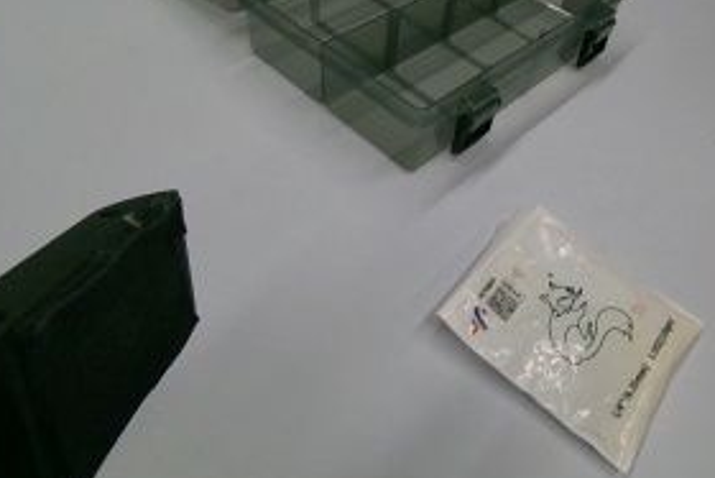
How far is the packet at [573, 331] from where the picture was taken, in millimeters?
223 millimeters
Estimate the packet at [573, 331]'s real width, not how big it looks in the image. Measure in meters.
0.088 meters
